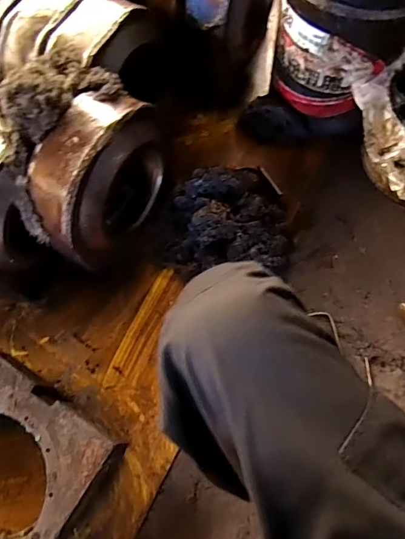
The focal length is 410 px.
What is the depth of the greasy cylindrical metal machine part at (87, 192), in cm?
72.2
